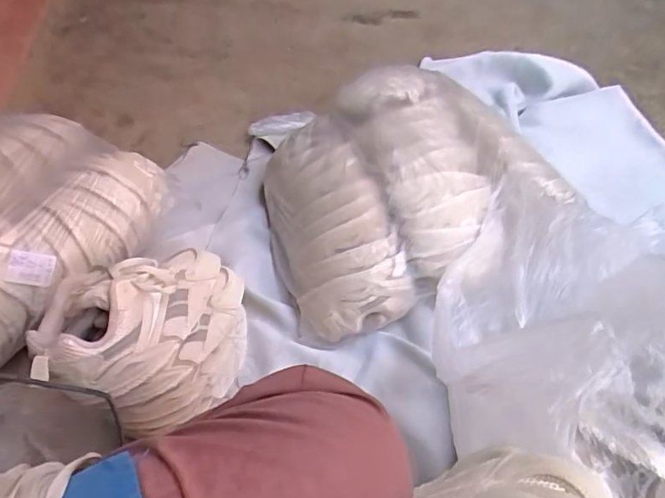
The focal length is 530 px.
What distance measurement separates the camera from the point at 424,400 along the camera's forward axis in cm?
70.0

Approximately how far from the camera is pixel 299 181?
86.1 cm

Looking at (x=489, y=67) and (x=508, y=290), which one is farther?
(x=489, y=67)

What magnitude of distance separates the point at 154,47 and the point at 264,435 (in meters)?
1.277

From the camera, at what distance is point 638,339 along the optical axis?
0.580 meters

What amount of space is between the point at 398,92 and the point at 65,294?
0.565 metres

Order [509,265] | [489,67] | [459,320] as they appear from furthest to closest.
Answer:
[489,67] → [509,265] → [459,320]

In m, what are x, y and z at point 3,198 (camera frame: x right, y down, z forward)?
(-0.452, -0.069, 0.742)

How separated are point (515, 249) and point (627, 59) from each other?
38.63 inches

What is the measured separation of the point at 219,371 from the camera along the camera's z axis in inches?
26.39

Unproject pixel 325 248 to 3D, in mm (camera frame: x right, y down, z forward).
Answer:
(-10, -1, 763)

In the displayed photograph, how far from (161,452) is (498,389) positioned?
26.9cm

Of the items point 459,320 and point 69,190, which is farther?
point 69,190

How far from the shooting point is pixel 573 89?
1100mm

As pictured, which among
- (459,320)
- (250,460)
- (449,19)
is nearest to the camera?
(250,460)

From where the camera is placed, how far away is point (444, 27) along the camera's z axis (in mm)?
1333

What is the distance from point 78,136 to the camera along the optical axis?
32.61 inches

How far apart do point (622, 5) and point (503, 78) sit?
1.661 ft

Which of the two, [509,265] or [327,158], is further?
[327,158]

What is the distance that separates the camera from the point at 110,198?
742 mm

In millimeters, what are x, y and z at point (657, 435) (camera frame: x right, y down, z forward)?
(320, 184, 517)

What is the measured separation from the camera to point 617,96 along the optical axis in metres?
1.098

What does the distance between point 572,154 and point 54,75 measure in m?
1.107
